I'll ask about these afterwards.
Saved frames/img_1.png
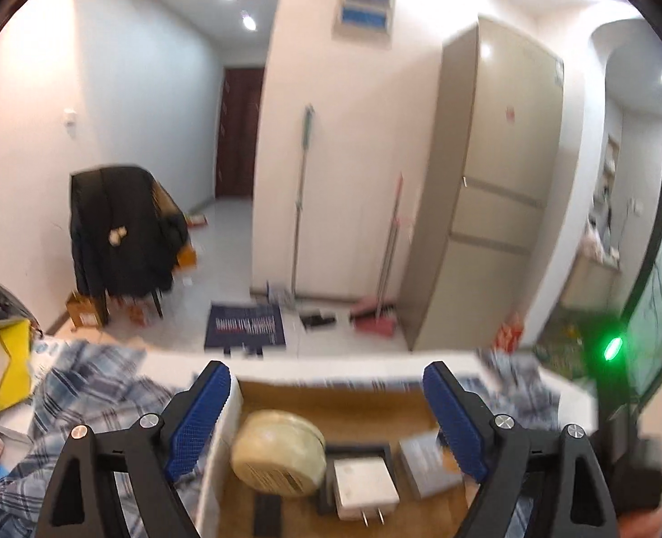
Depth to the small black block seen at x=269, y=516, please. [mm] 115 mm
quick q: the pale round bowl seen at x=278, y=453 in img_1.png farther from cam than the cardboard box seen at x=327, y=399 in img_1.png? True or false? false
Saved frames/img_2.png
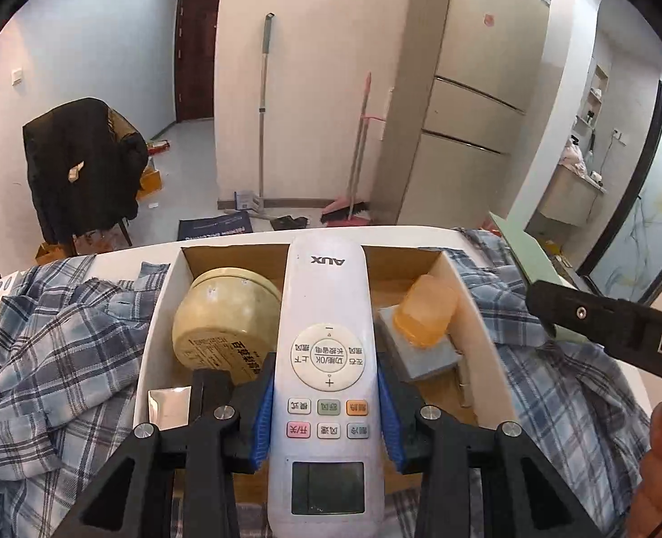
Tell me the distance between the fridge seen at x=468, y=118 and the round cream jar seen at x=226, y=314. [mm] 1232 mm
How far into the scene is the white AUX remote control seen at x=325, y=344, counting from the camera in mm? 106 mm
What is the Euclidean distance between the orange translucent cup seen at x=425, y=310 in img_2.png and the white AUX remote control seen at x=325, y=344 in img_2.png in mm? 115 mm
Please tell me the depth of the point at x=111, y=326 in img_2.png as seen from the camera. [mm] 169 mm
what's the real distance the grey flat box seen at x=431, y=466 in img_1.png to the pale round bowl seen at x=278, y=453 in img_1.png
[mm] 149 mm
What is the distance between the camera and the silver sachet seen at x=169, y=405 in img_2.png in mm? 118 mm
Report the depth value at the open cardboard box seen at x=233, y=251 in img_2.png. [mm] 217 mm
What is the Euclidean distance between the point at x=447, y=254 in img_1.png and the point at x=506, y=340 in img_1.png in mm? 707 mm
